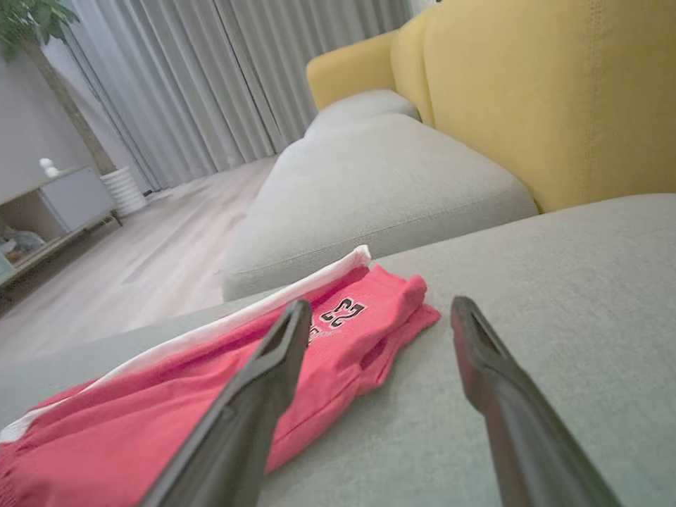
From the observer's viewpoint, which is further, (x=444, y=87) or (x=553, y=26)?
(x=444, y=87)

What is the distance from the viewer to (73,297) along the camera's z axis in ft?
5.896

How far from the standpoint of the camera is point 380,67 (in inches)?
96.16

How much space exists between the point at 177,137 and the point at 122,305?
255.7cm

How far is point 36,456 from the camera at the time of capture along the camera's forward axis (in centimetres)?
22.1

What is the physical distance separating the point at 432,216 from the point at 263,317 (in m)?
0.345

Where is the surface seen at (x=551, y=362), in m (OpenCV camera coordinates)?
(0.131, 0.067, 0.195)

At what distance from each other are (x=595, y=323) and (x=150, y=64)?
3990mm

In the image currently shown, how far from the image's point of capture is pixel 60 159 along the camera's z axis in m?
2.913

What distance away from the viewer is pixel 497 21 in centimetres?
59.7

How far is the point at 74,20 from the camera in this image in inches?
103.02

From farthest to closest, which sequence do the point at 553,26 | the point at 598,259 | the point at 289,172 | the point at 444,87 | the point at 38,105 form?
the point at 38,105 → the point at 444,87 → the point at 289,172 → the point at 553,26 → the point at 598,259

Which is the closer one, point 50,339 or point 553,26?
point 553,26

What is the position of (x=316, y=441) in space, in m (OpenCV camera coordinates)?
(-0.013, 0.113, 0.202)

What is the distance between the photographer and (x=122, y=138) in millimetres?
3619

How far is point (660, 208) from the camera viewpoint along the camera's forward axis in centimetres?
31.5

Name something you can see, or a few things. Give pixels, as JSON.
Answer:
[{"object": "shorts", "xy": [207, 401]}]

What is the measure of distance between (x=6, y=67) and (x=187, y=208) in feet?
5.263
